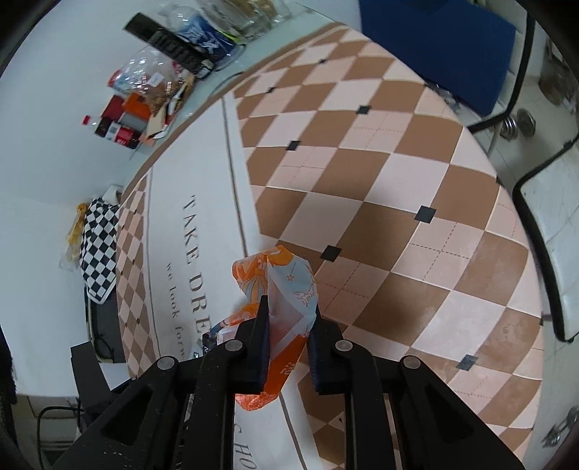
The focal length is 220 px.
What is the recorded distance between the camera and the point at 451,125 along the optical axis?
14.1cm

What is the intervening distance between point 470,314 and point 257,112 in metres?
0.327

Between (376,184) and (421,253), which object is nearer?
(421,253)

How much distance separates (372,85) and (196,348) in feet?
1.238

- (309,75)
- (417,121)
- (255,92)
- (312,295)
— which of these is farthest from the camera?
(255,92)

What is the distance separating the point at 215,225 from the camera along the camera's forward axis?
26.2cm

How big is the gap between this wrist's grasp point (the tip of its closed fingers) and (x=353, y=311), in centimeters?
6.6

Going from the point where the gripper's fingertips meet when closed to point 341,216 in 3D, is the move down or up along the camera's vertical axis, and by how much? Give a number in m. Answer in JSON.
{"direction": "up", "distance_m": 0.060}

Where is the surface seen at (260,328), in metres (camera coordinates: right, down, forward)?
(-0.011, 0.035, 0.086)

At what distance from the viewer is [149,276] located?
1.102 ft

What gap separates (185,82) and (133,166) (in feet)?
0.946

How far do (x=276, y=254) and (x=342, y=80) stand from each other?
0.760ft

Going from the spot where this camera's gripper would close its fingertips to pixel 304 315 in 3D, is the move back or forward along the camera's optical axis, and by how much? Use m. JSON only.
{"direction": "back", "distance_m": 0.036}

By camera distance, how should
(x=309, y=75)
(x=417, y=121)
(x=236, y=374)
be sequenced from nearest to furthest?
(x=236, y=374)
(x=417, y=121)
(x=309, y=75)

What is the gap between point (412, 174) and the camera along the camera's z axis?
0.519 ft

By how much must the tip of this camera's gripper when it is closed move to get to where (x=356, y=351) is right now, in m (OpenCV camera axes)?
(0.024, 0.003, -0.058)

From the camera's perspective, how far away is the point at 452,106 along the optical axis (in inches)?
15.45

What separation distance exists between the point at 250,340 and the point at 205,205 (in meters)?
0.237

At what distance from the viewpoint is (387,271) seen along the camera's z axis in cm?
15.9

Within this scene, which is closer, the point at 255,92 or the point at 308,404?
the point at 308,404

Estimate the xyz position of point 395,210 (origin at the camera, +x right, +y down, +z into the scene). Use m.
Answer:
(0.086, -0.026, 0.162)

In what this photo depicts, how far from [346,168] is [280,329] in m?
0.153

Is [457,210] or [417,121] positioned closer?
[457,210]

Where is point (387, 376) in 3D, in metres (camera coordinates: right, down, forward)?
(0.035, 0.046, 0.063)

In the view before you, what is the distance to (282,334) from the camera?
0.094 meters

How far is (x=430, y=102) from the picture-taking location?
0.501 feet

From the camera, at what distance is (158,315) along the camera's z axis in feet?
1.003
